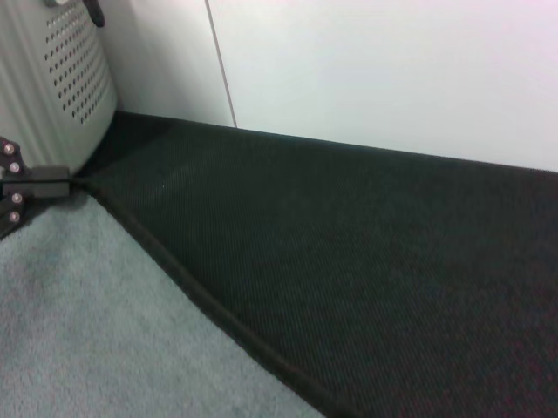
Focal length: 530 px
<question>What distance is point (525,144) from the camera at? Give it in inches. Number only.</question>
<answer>14.7</answer>
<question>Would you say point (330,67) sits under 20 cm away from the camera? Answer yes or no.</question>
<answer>No</answer>
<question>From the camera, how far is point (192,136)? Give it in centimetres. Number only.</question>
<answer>46.1</answer>
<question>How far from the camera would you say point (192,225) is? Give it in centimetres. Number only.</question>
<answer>33.6</answer>
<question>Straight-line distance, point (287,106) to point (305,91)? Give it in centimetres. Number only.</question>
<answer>2.6</answer>
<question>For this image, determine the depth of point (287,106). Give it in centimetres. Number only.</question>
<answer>46.5</answer>
